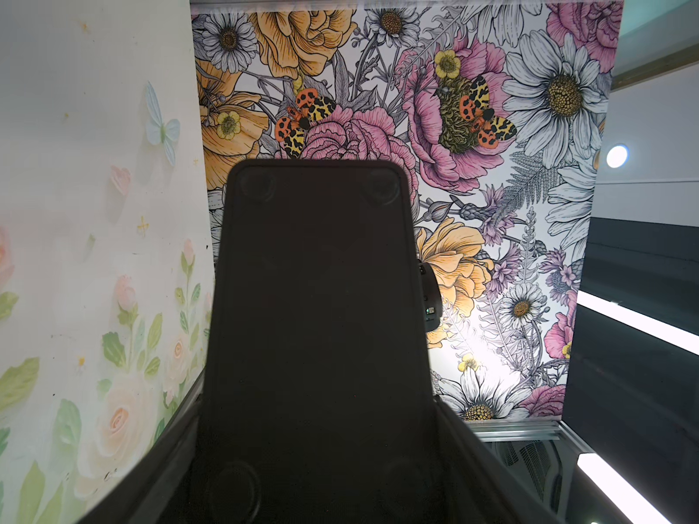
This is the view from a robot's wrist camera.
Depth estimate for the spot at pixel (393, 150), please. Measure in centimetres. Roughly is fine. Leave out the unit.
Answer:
72
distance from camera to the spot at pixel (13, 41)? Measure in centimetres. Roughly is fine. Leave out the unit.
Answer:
21
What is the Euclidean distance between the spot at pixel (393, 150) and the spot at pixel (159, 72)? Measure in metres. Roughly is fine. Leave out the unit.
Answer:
0.50
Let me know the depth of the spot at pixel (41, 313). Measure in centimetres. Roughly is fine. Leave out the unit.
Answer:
23
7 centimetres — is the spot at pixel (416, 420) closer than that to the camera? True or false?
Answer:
False
